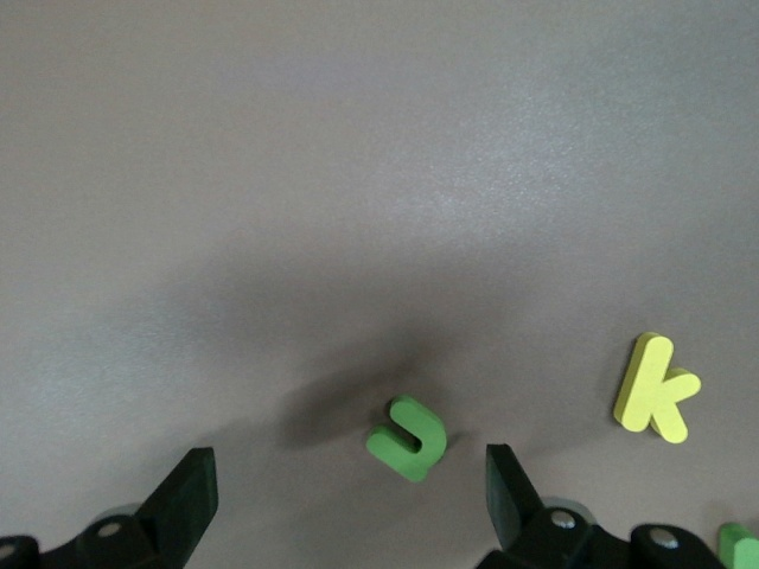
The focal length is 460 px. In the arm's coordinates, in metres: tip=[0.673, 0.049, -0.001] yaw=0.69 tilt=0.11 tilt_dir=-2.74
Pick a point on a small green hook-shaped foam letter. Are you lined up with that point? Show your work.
Small green hook-shaped foam letter: at (409, 456)
Where the gripper would land: (354, 446)
Error right in the picture ≈ 0.021 m
Error up in the picture ≈ -0.002 m
Picture right, in the arm's axes = (cos(yaw), sin(yaw)) = (cos(0.69), sin(0.69)) = (0.771, 0.637)
Picture up, in the arm's axes = (-sin(yaw), cos(yaw)) = (-0.637, 0.771)
Move = error right · picture right + error up · picture up = 0.021 · (0.771, 0.637) + (-0.002) · (-0.637, 0.771) = (0.017, 0.012) m
New position = tip + move = (0.673, 0.049) + (0.017, 0.012) = (0.690, 0.061) m
Distance to move = √(0.017² + 0.012²) = 0.021 m
Lined up (within 0.02 m)? 0.021 ≥ 0.02, so no
